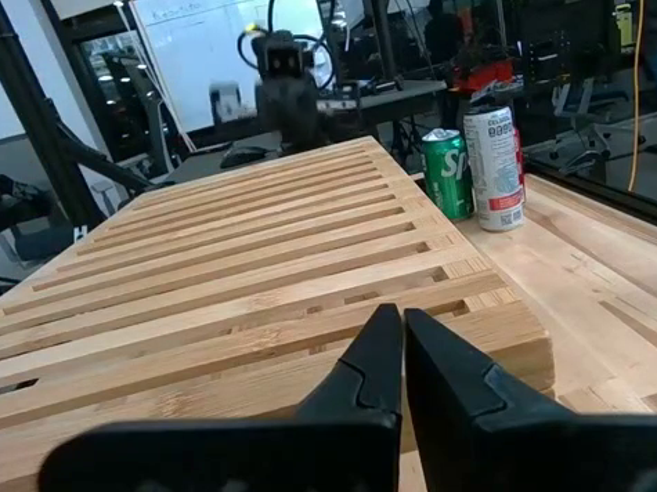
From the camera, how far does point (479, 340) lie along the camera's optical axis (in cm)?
12.0

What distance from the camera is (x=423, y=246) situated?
191 millimetres

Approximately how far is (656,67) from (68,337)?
9.144ft

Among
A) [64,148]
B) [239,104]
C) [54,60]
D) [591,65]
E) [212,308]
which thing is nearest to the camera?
[212,308]

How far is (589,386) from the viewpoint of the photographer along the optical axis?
0.30m

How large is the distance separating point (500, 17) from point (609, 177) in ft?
4.17

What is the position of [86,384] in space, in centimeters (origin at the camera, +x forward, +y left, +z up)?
(14.6, 7.5, -4.3)

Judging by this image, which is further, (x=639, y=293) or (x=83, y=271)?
(x=639, y=293)

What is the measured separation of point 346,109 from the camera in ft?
1.85

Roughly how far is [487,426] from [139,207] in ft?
1.29

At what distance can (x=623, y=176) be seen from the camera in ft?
9.00

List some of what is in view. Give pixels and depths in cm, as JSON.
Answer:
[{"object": "worktop", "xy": [636, 336], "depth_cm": 33.0}]

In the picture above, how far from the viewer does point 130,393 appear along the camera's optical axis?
0.14 meters

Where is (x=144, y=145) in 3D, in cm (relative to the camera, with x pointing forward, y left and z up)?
(353.0, 138.7, 76.3)

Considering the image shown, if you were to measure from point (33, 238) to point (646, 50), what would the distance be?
3687 mm

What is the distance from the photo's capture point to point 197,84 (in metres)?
3.12

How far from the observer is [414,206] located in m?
0.23

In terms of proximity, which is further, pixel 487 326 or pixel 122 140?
pixel 122 140
